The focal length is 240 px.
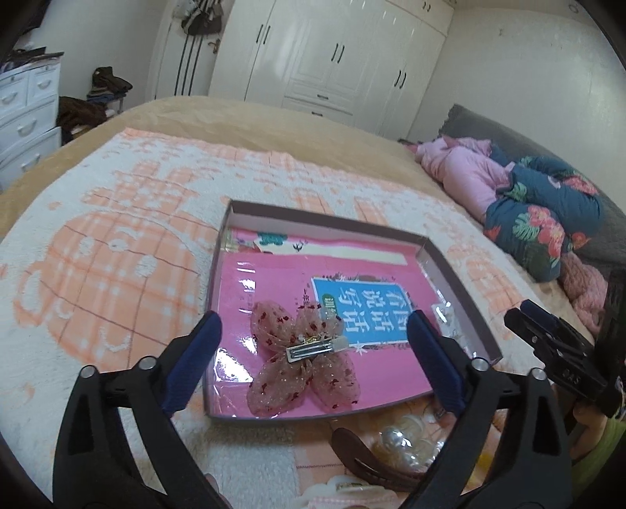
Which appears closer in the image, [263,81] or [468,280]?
[468,280]

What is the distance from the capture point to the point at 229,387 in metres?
0.143

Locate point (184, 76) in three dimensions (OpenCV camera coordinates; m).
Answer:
(-1.562, -2.101, 2.048)

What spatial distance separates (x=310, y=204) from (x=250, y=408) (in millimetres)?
315

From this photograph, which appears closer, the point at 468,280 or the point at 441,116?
the point at 468,280

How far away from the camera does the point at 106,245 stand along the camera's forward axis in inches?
7.34

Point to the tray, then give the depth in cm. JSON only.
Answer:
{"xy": [329, 219], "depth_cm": 30.5}

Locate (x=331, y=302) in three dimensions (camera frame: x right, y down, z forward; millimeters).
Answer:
(19, 53, 236)

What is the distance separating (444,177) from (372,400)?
98.8 cm

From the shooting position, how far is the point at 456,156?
822 mm

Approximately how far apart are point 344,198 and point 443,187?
2.467 ft

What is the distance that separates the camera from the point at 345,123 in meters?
2.424

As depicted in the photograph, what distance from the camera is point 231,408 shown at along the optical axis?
0.130m

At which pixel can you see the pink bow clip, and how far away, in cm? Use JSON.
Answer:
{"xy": [304, 362], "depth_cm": 15.5}

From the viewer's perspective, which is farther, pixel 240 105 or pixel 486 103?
pixel 486 103

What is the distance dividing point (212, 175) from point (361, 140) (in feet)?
3.206

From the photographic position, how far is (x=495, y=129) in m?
1.307

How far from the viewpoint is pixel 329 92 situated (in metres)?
2.163

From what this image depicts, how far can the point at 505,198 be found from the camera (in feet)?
2.100
